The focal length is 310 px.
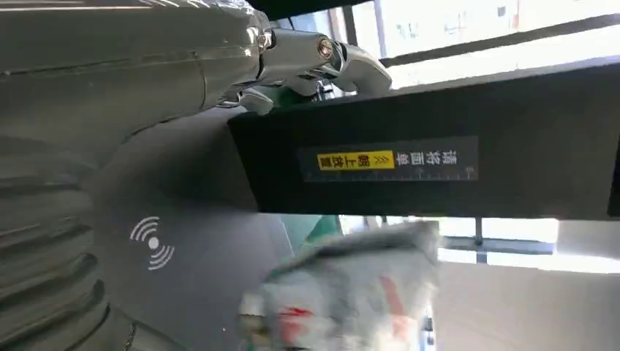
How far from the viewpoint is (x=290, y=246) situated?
1.543ft

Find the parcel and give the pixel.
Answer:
[351,292]
